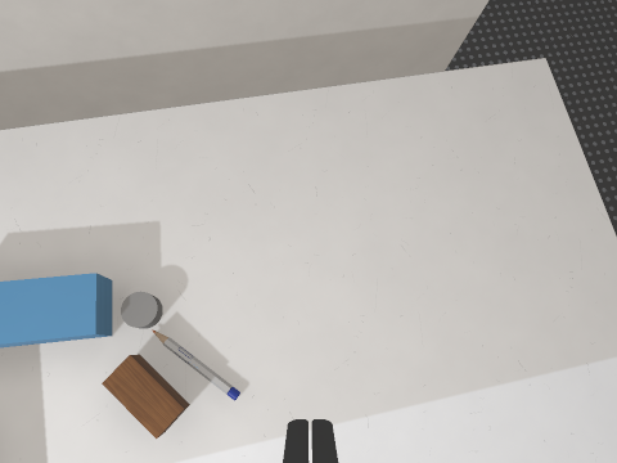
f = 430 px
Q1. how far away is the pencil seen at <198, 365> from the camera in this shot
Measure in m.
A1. 0.374 m

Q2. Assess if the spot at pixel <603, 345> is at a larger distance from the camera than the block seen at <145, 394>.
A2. yes

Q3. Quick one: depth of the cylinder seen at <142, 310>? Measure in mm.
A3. 371 mm

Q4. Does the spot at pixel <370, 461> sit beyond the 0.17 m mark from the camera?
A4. yes

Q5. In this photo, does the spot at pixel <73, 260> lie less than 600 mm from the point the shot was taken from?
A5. yes

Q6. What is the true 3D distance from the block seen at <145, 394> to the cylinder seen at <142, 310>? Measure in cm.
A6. 6.8 cm

